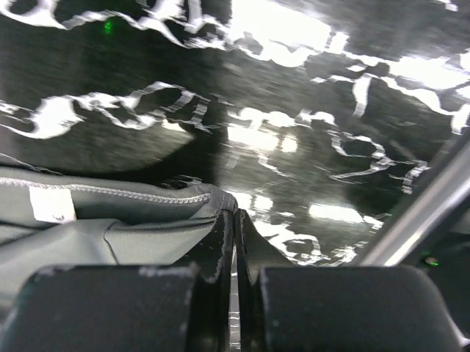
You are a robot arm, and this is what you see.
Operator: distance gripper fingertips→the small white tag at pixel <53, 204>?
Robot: Distance is 111 millimeters.
